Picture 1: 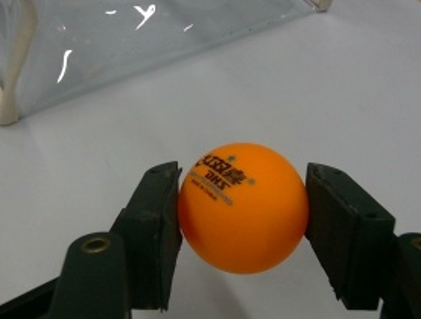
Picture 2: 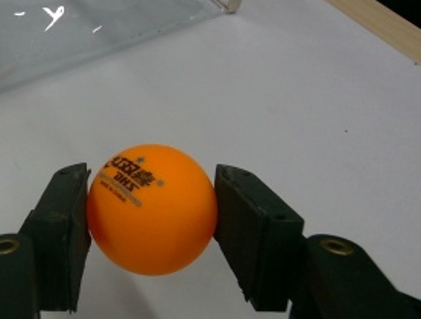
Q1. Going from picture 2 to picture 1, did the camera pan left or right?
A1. Left

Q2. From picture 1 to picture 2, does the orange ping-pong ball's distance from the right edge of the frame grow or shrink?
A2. Grow

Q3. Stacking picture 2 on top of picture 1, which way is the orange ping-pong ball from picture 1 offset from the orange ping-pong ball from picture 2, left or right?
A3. Right

